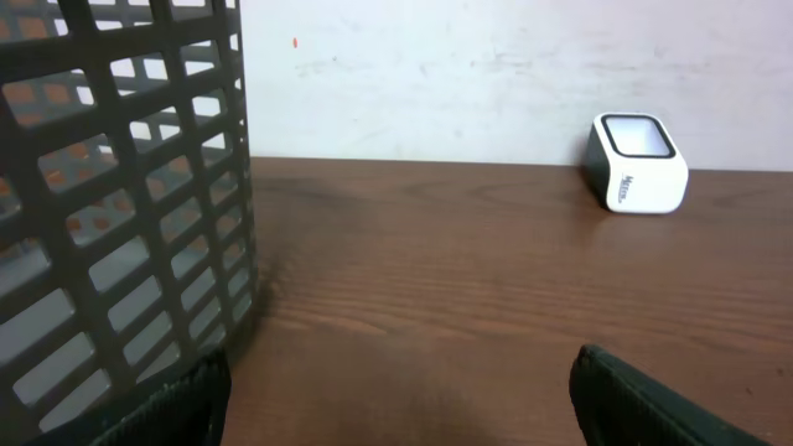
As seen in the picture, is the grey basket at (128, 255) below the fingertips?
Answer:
no
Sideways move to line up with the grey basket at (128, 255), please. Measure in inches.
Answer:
left: 4.4 inches
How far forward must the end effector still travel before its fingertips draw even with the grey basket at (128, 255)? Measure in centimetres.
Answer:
7.2 centimetres
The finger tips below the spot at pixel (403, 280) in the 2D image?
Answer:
yes
